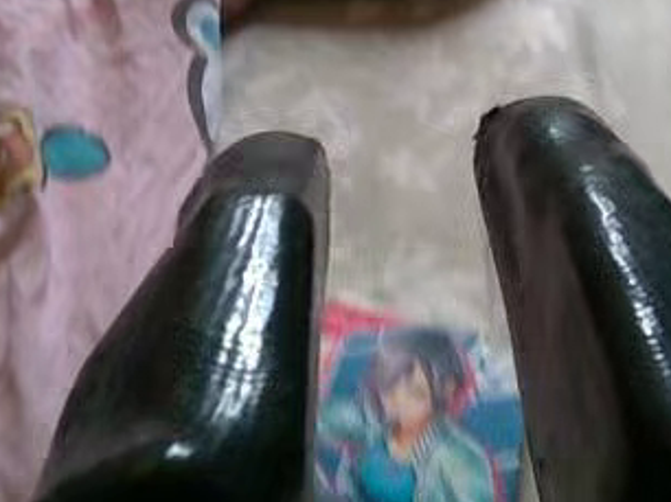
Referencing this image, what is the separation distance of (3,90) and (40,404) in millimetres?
215

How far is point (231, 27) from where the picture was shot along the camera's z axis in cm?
62.9

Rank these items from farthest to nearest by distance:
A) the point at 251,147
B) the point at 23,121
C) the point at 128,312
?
1. the point at 23,121
2. the point at 251,147
3. the point at 128,312

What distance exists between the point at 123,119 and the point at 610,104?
0.316 meters

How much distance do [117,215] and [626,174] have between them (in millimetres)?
418

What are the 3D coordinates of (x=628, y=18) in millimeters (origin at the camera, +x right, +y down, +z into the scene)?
(222, -176, 638)

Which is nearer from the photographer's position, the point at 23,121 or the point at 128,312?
the point at 128,312

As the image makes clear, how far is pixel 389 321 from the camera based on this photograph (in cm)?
44.9

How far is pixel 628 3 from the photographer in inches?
25.72

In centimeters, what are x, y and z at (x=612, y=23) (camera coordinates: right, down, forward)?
(21.0, -17.2, 63.7)

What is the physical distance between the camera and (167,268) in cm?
7.0

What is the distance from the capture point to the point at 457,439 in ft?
1.322

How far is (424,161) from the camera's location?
21.36 inches

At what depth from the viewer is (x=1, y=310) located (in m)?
0.429

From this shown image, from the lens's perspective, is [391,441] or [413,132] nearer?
[391,441]

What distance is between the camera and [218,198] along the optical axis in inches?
3.00

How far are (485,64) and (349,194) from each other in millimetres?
160

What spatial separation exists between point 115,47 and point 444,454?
325 millimetres

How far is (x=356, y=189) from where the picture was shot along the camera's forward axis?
1.724 feet

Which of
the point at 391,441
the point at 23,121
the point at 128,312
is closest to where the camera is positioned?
the point at 128,312

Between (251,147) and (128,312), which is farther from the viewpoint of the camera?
(251,147)

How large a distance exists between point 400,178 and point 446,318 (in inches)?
4.27

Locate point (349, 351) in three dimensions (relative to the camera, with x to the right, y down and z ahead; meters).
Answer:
(0.007, 0.048, 0.437)
